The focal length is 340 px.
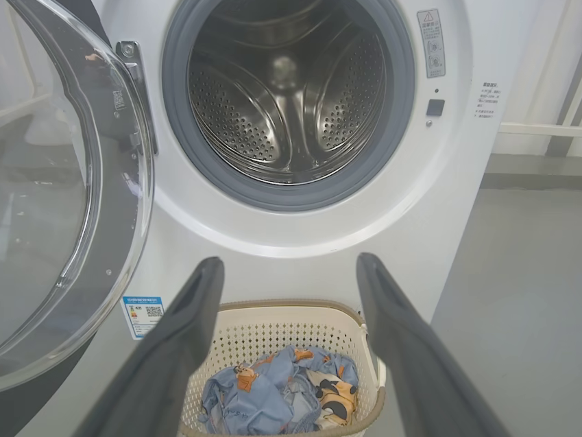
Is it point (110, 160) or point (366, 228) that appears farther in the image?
point (366, 228)

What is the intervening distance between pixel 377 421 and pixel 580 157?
1.55 metres

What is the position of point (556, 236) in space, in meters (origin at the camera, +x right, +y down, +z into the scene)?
(0.824, 0.057, 1.026)

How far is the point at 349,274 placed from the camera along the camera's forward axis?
1.903ft

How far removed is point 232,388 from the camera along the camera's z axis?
1.666ft

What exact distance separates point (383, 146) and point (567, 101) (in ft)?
4.24

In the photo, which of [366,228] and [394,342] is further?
[366,228]

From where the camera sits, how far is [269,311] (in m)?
0.59

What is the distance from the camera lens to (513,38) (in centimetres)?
39.5

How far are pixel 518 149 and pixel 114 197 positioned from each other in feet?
5.34

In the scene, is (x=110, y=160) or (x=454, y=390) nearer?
(x=454, y=390)

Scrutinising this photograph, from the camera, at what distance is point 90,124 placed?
0.32 metres

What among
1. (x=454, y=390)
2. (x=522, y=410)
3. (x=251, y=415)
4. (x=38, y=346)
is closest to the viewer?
(x=454, y=390)

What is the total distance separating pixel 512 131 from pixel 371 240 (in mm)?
1125

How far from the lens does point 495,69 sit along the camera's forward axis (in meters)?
0.41

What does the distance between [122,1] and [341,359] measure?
0.58 metres

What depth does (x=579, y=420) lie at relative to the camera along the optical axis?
544 millimetres

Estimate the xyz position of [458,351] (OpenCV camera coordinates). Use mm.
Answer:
(322, 258, 656)

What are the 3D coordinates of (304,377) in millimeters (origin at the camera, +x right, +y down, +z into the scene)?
(21, 249, 540)

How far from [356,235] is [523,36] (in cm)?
34.3

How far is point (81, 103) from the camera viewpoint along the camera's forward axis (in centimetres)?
30.8

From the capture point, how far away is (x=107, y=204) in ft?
1.13

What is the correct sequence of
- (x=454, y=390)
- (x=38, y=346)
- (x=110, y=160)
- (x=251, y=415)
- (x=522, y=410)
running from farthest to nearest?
(x=522, y=410), (x=251, y=415), (x=110, y=160), (x=38, y=346), (x=454, y=390)
